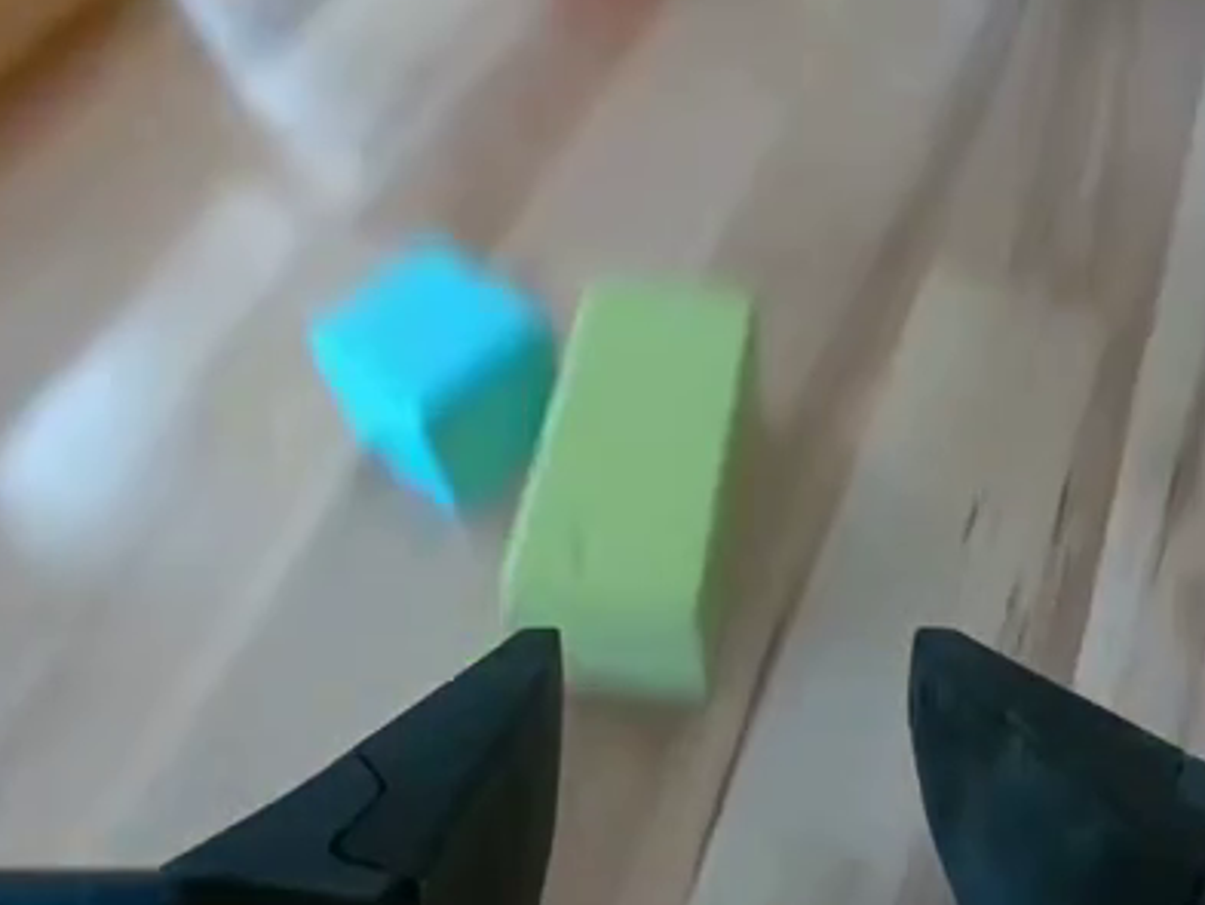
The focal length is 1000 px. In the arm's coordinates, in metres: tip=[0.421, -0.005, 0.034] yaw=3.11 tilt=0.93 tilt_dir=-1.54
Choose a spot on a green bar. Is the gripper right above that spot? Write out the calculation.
Green bar: at (636, 529)
Where the gripper would land: (752, 811)
Error right in the image ≈ -0.015 m
Error up in the image ≈ 0.032 m
Image right, in the arm's axes = (cos(yaw), sin(yaw)) = (cos(3.11), sin(3.11)) = (-1.000, 0.032)
Image up, in the arm's axes = (-sin(yaw), cos(yaw)) = (-0.032, -1.000)
Move = error right × image right + error up × image up = -0.015 × (-1.000, 0.032) + 0.032 × (-0.032, -1.000) = (0.014, -0.032) m
Goal = tip + move = (0.421, -0.005) + (0.014, -0.032) = (0.435, -0.037) m
Distance to move = √(0.014² + (-0.032)²) = 0.035 m
Lined up (within 0.02 m)? 0.035 ≥ 0.02, so no
